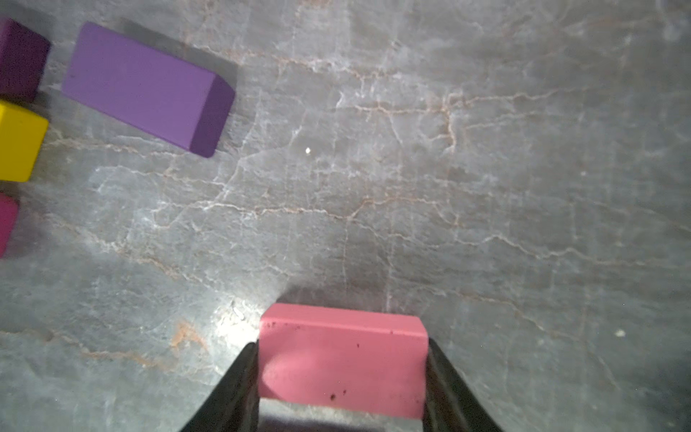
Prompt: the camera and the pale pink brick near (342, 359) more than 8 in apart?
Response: no

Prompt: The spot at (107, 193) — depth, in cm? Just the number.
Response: 11

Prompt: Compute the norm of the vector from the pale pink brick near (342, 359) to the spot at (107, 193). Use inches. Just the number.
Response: 5

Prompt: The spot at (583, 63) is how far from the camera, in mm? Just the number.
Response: 92

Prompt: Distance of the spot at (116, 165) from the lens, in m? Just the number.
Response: 0.11

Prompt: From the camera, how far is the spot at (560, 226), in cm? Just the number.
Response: 9

